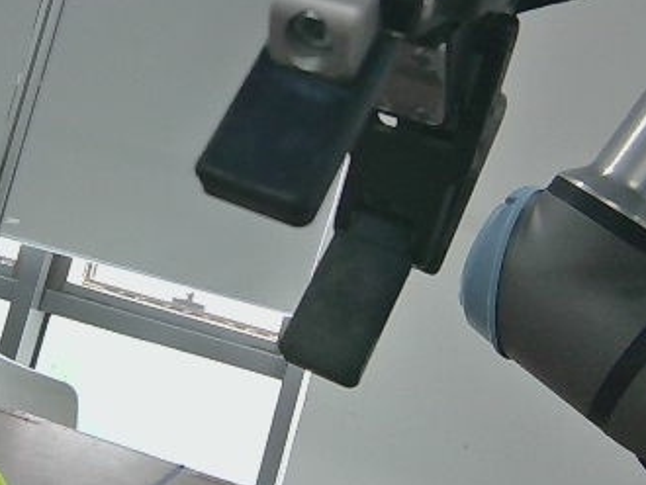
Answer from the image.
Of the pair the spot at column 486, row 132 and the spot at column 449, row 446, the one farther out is the spot at column 449, row 446.
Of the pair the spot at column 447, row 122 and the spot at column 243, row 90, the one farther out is the spot at column 447, row 122.
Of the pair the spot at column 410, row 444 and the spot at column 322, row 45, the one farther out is the spot at column 410, row 444.
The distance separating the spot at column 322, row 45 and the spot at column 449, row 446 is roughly 2328 mm.
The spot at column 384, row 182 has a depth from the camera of 248 mm.
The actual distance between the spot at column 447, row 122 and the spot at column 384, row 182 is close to 27 mm.
